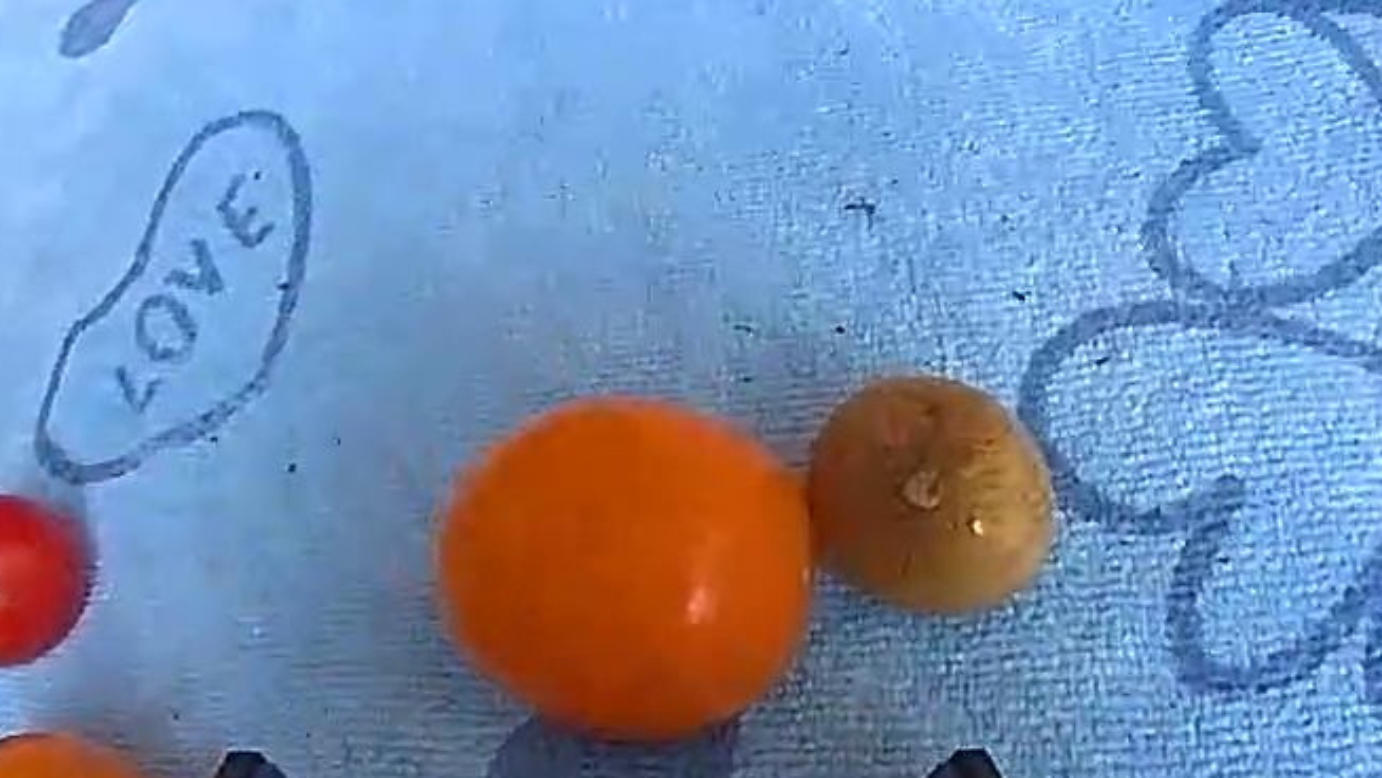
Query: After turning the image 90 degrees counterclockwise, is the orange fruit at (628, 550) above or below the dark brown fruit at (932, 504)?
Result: Below
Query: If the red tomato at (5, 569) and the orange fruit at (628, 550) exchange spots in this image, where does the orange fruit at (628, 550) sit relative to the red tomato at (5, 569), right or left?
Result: Left
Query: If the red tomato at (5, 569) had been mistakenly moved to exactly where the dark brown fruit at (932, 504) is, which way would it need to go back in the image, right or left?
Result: Left
